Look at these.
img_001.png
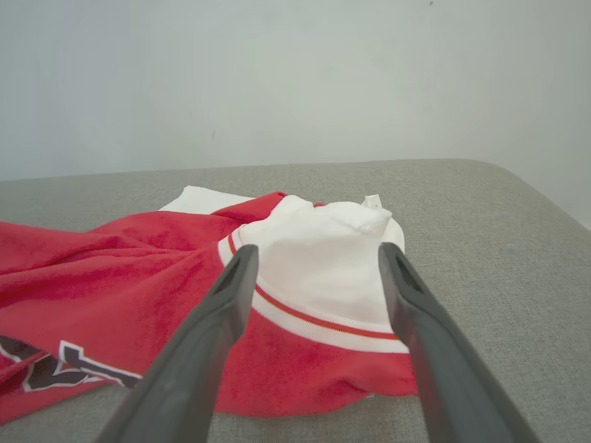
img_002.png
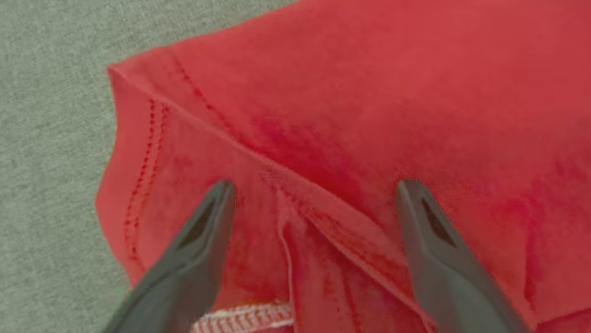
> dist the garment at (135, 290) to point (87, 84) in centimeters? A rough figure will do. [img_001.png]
53 centimetres
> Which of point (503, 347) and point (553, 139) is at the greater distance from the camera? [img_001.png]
point (553, 139)
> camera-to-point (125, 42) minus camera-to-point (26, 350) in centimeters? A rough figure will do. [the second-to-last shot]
34 centimetres
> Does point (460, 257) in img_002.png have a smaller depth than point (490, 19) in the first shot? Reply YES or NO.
YES
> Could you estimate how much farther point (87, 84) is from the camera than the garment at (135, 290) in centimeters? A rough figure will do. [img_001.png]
37 centimetres
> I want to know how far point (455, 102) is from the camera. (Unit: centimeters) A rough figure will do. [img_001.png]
55 centimetres
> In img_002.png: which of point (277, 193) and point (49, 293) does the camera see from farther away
point (49, 293)
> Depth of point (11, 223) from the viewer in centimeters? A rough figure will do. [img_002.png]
15 centimetres
